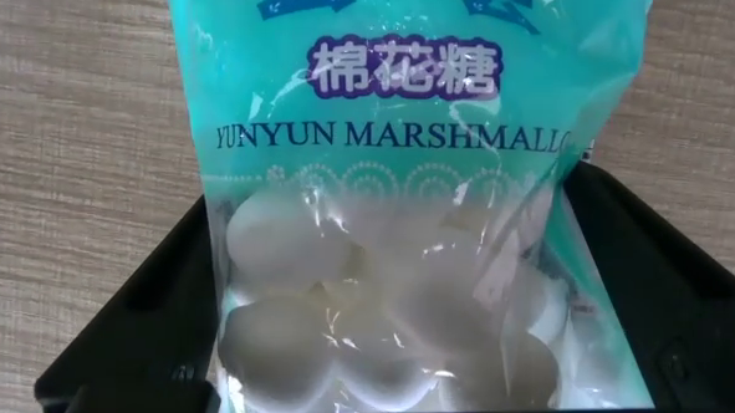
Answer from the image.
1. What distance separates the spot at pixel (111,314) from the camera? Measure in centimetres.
Around 7.1 centimetres.
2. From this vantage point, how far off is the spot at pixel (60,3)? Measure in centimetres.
That's 10.5 centimetres.
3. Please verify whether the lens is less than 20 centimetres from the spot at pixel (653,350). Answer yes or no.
yes
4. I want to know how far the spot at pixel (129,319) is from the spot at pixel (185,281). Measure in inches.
They're about 0.5 inches apart.
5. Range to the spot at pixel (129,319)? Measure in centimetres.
That's 7.1 centimetres.
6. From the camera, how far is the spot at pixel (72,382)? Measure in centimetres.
I'd estimate 6.2 centimetres.
